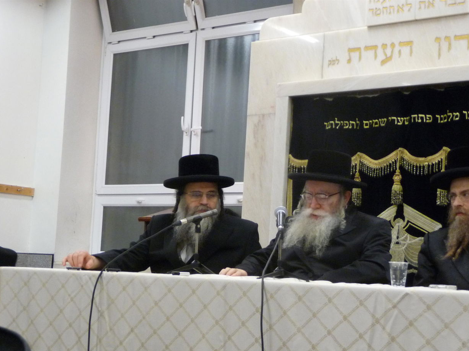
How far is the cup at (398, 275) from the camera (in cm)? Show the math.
Edges: (398, 261), (398, 286)
True size across the line of sight: about 9.1 cm
Apparent size = 286 - 261 = 25 px
Focal length: about 900 px
Depth = focal length * true size / apparent size = 900 * 9.1 / 25 = 327.6 cm
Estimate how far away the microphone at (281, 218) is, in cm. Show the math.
Edges: (280, 206), (280, 231)
True size across the line of sight: about 9.9 cm
Apparent size = 231 - 206 = 25 px
Depth = focal length * true size / apparent size = 900 * 9.9 / 25 = 356.4 cm
